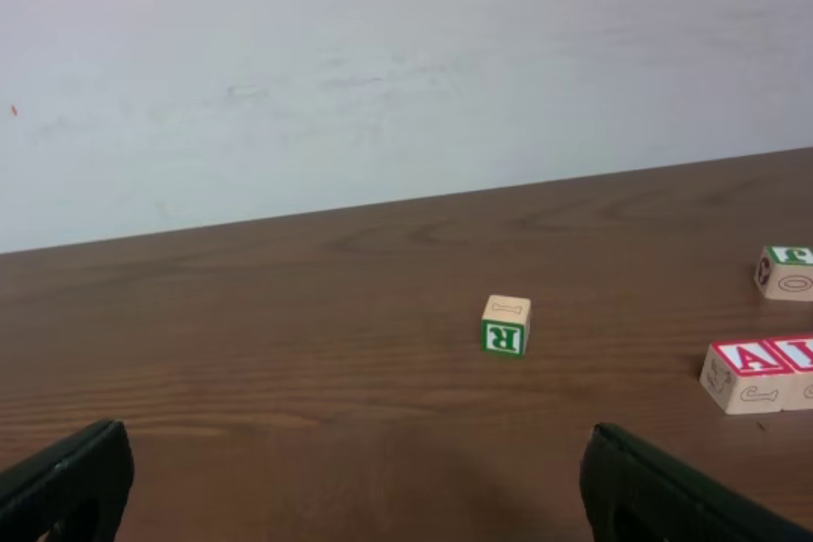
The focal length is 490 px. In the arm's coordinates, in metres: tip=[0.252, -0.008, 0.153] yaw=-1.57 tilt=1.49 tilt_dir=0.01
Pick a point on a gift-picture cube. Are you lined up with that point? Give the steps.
Gift-picture cube: pixel (747, 373)
Going straight down, the gripper lands: below the picture
Gap right in the picture: about 0.202 m
Gap up in the picture: about 0.139 m
Picture right, in the arm's axes = (cos(yaw), sin(yaw)) = (cos(-1.57), sin(-1.57)) = (0.001, -1.000)
Picture up, in the arm's axes = (-sin(yaw), cos(yaw)) = (1.000, 0.001)
Move = gap right * picture right + gap up * picture up = 0.202 * (0.001, -1.000) + 0.139 * (1.000, 0.001) = (0.139, -0.202) m
Target = tip + move = (0.252, -0.008) + (0.139, -0.202) = (0.391, -0.210) m
Length of the move = sqrt(0.139^2 + (-0.202)^2) = 0.245 m
Lined up (within 0.02 m)? 0.245 >= 0.02, so no
